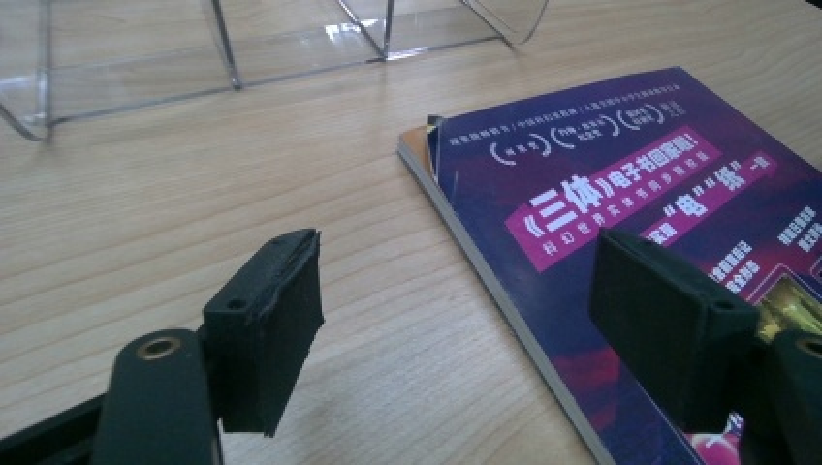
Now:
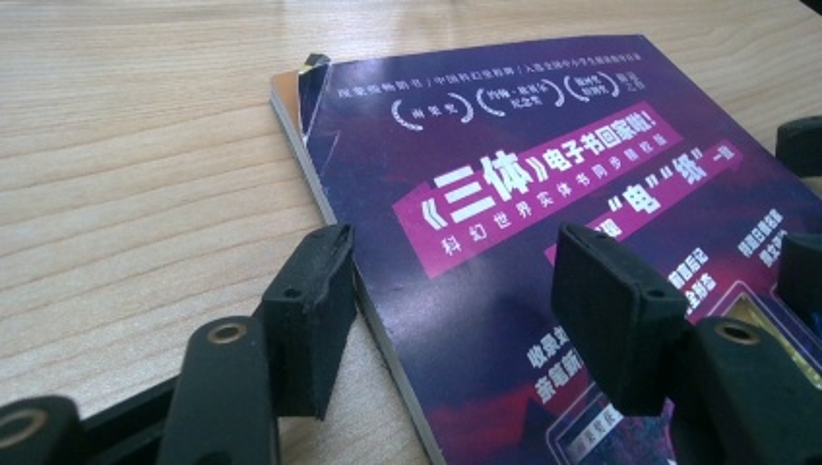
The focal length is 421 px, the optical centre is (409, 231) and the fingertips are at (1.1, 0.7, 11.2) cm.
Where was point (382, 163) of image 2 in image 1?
[492, 192]
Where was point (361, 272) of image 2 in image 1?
[492, 270]
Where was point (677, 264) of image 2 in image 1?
[725, 254]
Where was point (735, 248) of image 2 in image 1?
[776, 239]
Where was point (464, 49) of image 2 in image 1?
[536, 97]
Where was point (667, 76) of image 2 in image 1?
[704, 101]
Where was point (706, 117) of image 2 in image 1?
[741, 133]
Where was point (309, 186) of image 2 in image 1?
[438, 213]
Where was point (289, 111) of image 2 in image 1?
[421, 159]
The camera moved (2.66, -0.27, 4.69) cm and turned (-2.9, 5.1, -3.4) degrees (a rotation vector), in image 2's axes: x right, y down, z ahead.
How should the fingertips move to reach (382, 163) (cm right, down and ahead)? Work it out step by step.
In image 1: (492, 192)
Lens distortion: small
With the camera's turn undone = (492, 192) rotated by (2.9, -5.1, 3.4) degrees = (457, 175)
Parallax in x = 457 - 382 = 75 px
Pixels from centre = 457 - 409 = 48 px
Depth = (focal length * move right - pixels from centre * move ahead) / parallax = (421 * 2.66 - 48 * 4.69) / 75 = (1119.86 - 225.12) / 75 = 894.74 / 75 = 11.9 cm
Right of the camera = (x - centre x) * depth / focal length = (382 - 409) * 11.9 / 421 = -0.8 cm
Down from the camera = (y - centre y) * depth / focal length = (163 - 231) * 11.9 / 421 = -1.9 cm
Offset = (right, down, depth) - fingertips = (-0.8, -1.9, 11.9) - (1.1, 0.7, 11.2) = (-1.9, -2.6, 0.7) cm
Between the fingers? no
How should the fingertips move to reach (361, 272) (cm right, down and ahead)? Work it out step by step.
In image 1: (492, 270)
Lens distortion: small
With the camera's turn undone = (492, 270) rotated by (2.9, -5.1, 3.4) degrees = (452, 252)
Parallax in x = 452 - 361 = 91 px
Pixels from centre = 452 - 409 = 43 px
Depth = (focal length * move right - pixels from centre * move ahead) / parallax = (421 * 2.66 - 43 * 4.69) / 91 = (1119.86 - 201.67) / 91 = 918.19 / 91 = 10.1 cm
Right of the camera = (x - centre x) * depth / focal length = (361 - 409) * 10.1 / 421 = -1.2 cm
Down from the camera = (y - centre y) * depth / focal length = (272 - 231) * 10.1 / 421 = 1.0 cm
Offset = (right, down, depth) - fingertips = (-1.2, 1.0, 10.1) - (1.1, 0.7, 11.2) = (-2.3, 0.3, -1.1) cm
Between the fingers? maybe
